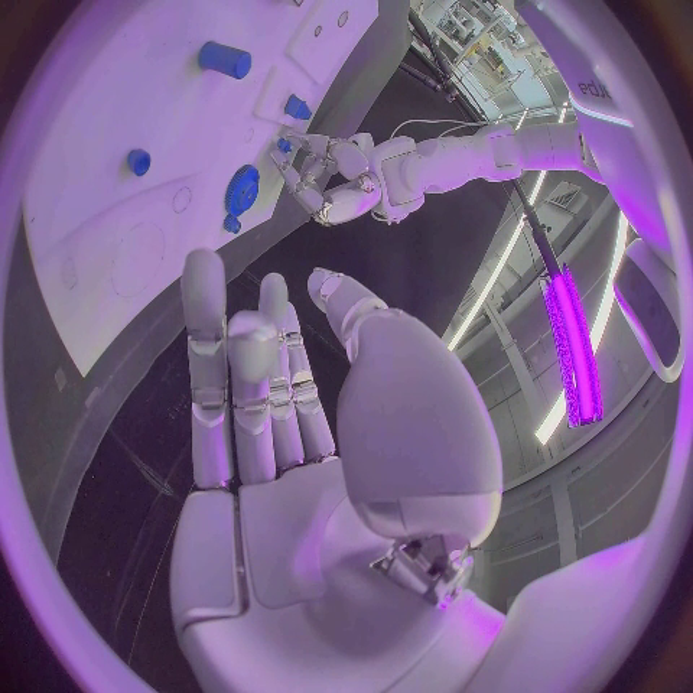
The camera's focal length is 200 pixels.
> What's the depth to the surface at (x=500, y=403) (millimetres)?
approx. 1882 millimetres
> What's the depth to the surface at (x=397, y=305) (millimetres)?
approx. 1003 millimetres
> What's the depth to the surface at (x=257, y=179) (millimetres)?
approx. 226 millimetres
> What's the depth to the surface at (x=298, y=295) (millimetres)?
approx. 1019 millimetres
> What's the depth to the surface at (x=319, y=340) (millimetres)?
approx. 996 millimetres
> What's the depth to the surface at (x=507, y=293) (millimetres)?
approx. 2099 millimetres
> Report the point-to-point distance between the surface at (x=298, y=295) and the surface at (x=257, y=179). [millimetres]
approx. 801 millimetres
